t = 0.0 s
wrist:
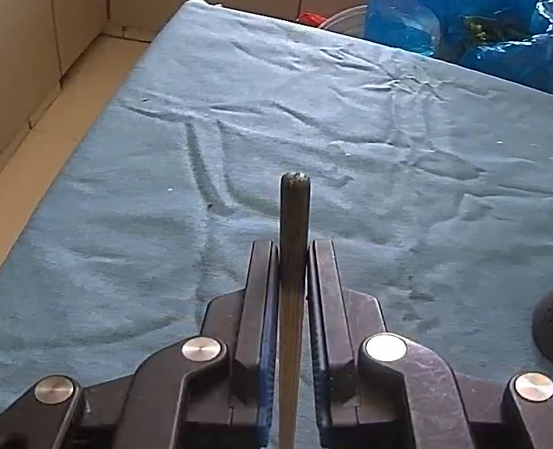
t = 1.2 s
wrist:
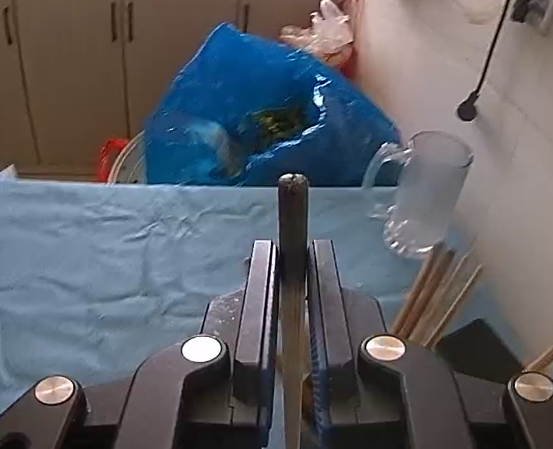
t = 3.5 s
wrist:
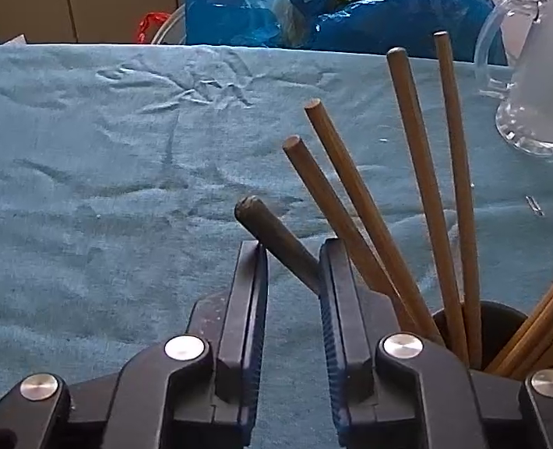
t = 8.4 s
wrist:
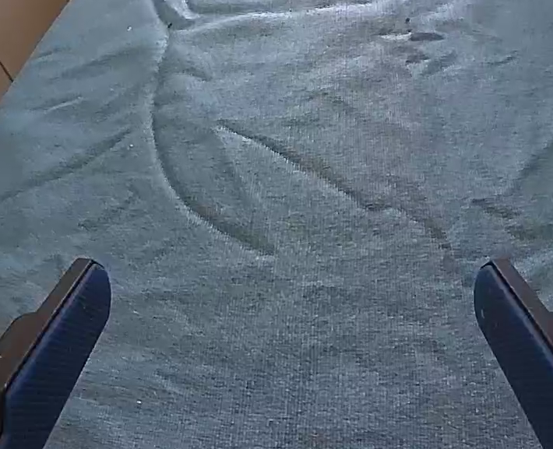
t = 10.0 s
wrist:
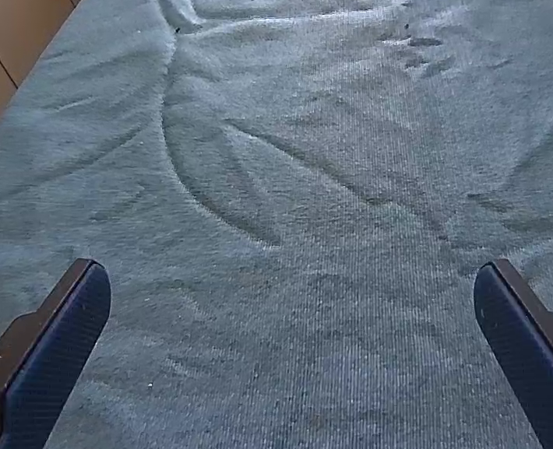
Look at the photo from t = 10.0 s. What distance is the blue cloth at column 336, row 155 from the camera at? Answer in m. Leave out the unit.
0.244
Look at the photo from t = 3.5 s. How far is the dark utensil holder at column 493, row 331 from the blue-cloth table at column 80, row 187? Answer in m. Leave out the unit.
0.308
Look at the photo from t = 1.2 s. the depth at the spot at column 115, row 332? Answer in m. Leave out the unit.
0.486
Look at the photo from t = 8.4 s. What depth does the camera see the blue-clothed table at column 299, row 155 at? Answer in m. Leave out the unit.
0.238
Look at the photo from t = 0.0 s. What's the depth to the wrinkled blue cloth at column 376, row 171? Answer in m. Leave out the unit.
0.449
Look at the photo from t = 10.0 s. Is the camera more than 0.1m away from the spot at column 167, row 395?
yes
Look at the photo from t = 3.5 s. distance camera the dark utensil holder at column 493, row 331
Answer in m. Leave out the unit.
0.210
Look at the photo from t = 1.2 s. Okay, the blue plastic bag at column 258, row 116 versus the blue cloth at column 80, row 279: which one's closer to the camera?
blue cloth
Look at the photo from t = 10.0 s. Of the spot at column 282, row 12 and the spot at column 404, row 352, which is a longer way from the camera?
spot at column 282, row 12
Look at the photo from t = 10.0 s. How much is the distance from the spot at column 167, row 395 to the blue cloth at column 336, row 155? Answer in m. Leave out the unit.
0.143
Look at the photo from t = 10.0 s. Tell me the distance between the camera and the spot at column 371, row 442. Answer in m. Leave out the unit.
0.164
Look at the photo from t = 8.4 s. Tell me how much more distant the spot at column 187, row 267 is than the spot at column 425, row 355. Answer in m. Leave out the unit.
0.043
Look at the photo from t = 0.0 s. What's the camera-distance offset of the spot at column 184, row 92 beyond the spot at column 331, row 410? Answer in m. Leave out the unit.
0.402
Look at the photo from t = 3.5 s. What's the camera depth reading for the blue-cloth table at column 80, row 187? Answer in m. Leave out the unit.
0.360
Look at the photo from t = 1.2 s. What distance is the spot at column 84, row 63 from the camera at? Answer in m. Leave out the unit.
1.430
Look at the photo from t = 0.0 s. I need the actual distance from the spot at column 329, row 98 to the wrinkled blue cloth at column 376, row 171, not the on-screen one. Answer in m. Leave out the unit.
0.112
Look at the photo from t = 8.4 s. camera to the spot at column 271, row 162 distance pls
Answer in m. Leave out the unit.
0.239
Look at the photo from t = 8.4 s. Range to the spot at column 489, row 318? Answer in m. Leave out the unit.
0.105
